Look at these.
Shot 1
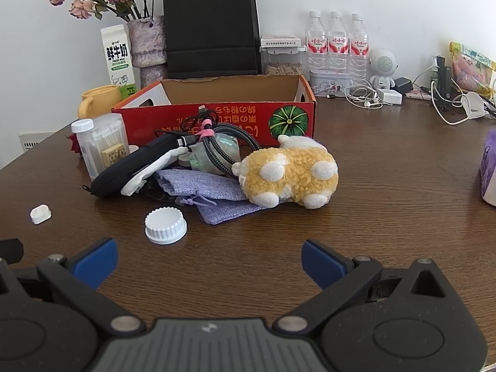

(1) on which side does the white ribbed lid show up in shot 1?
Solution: left
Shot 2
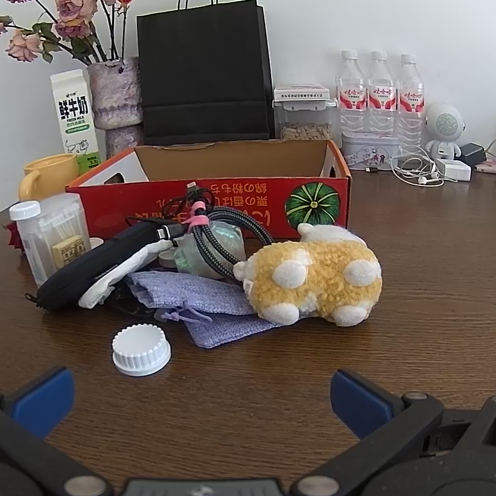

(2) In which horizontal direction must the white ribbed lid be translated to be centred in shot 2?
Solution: right
